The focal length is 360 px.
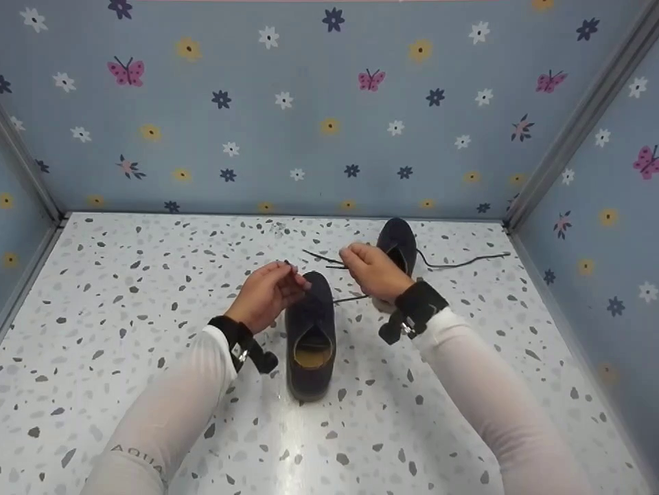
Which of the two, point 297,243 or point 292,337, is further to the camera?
point 297,243

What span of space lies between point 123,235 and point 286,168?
412 mm

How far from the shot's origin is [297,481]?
1.781 ft

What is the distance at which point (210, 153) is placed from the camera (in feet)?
2.64

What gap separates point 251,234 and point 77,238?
0.39 m

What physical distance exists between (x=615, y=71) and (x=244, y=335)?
0.85 meters

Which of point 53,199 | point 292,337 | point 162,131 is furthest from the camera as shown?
point 53,199

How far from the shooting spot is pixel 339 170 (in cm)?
87.0

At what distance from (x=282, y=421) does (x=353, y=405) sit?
12.7 centimetres

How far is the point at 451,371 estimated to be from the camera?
0.48m

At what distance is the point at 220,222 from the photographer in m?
0.89

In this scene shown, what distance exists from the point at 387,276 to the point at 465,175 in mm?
506

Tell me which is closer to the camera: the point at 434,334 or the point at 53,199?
the point at 434,334

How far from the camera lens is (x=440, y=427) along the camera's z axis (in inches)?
24.73

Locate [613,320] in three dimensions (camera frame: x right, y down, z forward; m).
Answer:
(0.571, 0.148, 0.755)

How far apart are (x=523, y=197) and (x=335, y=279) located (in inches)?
22.28

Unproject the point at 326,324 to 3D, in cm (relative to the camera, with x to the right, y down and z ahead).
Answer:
(-0.6, 13.7, 64.2)

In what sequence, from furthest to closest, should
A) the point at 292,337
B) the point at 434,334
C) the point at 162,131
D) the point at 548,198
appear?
1. the point at 548,198
2. the point at 162,131
3. the point at 292,337
4. the point at 434,334

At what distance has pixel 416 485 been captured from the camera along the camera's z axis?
560 millimetres

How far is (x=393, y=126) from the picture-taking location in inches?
31.58

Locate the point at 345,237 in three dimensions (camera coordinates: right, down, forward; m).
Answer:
(0.040, -0.026, 0.902)

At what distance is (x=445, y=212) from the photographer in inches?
39.89
